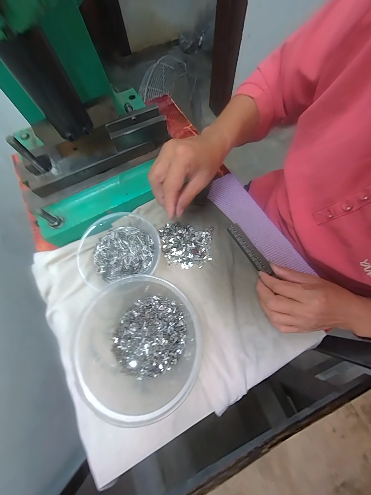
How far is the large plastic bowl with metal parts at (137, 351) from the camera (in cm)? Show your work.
Edge pixels: (137, 275), (137, 426)
Actual size ~ 19.5 cm
Size in the image = 426 - 275 = 151 px
Focal length ~ 170 px
Depth = focal length * actual size / size in the image = 170 * 19.5 / 151 = 22.0 cm
